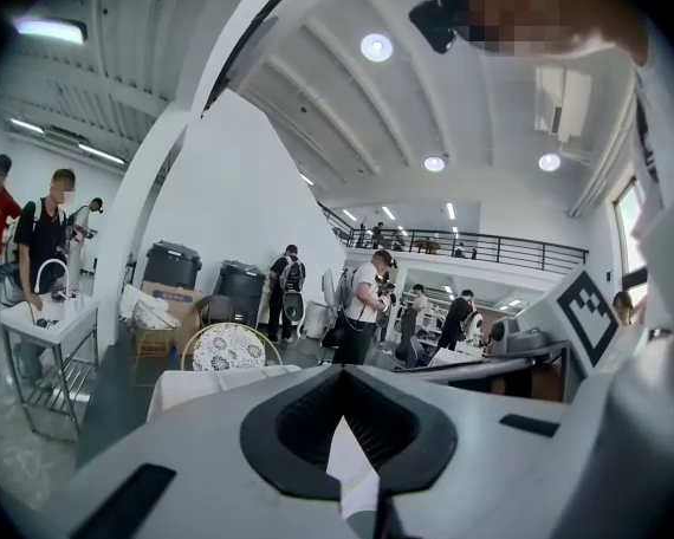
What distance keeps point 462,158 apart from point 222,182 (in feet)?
21.255

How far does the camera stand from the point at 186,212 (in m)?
1.911

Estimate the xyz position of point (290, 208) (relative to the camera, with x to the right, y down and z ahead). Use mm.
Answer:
(-847, -1117, 3130)

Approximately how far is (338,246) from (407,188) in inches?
148.94

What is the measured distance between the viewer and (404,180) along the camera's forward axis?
5.913 metres

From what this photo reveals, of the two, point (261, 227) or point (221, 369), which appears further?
point (261, 227)

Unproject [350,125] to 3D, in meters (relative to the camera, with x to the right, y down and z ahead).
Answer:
(0.425, -4.588, 4.863)

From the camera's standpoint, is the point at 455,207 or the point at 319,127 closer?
the point at 319,127

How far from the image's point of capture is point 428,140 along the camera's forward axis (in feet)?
14.715

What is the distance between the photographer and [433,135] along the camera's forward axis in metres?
4.261

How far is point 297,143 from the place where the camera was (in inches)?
229.85

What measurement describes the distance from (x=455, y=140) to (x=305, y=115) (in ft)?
14.988

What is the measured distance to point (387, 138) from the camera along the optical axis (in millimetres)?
5008

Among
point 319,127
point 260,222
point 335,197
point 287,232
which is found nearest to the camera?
point 260,222

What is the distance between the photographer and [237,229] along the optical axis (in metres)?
2.467

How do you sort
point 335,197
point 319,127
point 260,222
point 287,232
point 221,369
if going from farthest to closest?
point 335,197, point 319,127, point 287,232, point 260,222, point 221,369

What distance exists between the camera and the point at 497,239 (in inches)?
158.85

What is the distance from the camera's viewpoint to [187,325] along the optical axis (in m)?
1.364

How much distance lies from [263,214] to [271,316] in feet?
5.470

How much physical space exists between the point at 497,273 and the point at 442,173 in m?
3.672

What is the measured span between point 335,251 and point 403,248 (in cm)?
310.9

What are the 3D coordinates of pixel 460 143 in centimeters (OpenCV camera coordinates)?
(359.9, -376.1, 404.7)

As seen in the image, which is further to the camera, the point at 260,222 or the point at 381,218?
the point at 381,218
